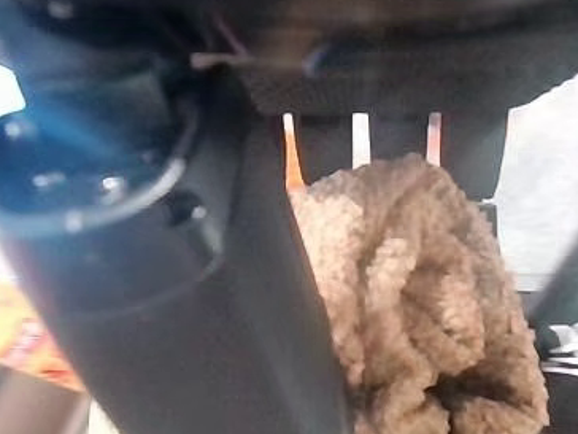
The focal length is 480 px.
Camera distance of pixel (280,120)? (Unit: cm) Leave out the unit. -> 8.1
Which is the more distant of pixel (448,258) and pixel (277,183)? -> pixel (448,258)
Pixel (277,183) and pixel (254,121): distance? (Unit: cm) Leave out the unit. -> 0.9
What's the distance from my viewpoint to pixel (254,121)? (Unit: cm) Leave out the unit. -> 6.5
